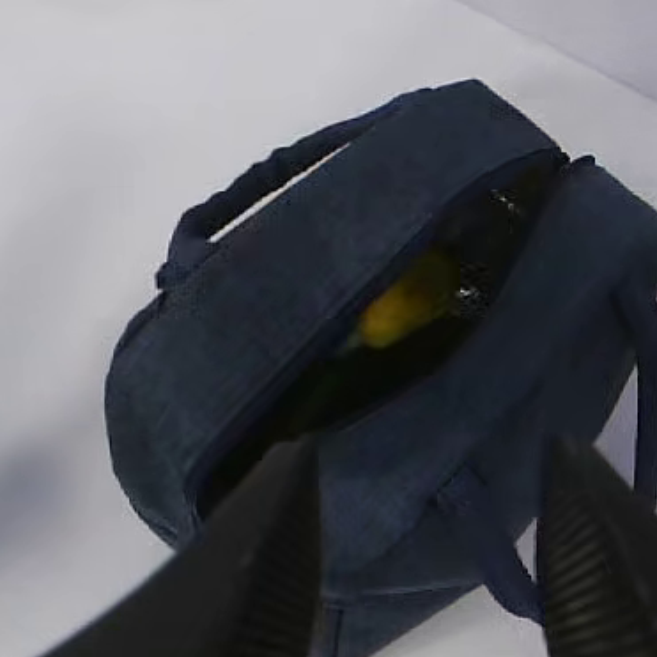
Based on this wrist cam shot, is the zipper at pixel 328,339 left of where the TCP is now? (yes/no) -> Yes
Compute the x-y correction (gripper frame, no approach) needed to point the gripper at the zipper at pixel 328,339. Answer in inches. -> Left 1.3 inches, then down 2.5 inches
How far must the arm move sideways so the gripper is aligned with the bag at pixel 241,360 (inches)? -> Left 2.5 inches
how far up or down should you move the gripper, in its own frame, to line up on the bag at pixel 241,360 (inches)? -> Down 2.7 inches
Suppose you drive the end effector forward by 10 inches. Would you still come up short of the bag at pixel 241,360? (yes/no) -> No
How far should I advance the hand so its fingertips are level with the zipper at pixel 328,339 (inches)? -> 7.2 inches
